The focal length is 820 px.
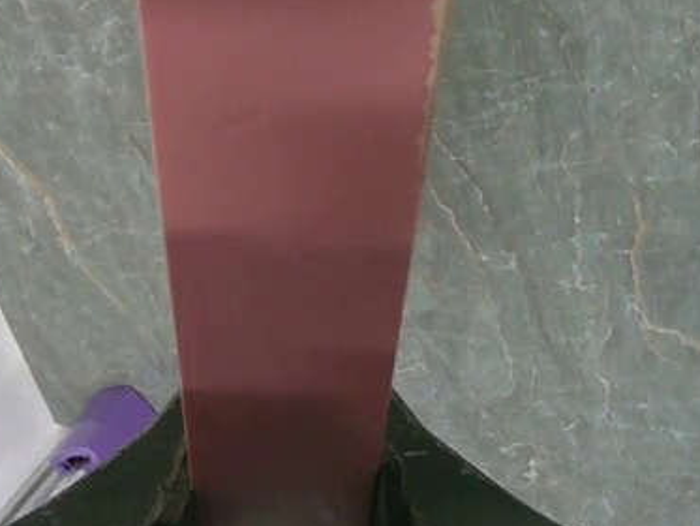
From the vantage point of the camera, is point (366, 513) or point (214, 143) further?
point (366, 513)

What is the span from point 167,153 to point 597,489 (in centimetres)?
52.0

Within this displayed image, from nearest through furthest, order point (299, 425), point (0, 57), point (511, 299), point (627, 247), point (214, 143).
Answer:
point (214, 143)
point (299, 425)
point (627, 247)
point (511, 299)
point (0, 57)

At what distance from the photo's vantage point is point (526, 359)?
0.489 m

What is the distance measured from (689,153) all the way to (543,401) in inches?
7.51

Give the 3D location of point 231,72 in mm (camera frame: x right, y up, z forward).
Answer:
(-9, 15, 63)

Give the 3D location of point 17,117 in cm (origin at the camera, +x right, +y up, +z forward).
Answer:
(-22.8, 10.0, 54.4)

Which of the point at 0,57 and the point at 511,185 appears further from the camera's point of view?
the point at 0,57

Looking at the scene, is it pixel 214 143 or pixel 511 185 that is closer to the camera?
pixel 214 143

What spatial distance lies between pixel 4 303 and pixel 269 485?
676 mm

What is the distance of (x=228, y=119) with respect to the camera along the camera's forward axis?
6.5 cm

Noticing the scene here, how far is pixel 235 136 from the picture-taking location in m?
0.066

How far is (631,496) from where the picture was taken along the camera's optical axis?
20.59 inches

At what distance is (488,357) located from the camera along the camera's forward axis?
0.500 metres

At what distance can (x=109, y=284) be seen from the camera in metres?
0.619

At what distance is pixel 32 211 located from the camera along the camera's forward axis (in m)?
0.604

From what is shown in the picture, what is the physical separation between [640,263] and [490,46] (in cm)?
13.4

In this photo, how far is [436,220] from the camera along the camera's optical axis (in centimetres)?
45.2

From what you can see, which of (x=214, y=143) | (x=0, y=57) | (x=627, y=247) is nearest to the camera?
(x=214, y=143)

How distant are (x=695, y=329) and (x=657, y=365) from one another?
35mm

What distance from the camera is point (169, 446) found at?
0.097m

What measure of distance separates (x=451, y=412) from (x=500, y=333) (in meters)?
0.087

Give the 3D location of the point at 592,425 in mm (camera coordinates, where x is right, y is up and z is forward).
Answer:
(145, -98, 499)
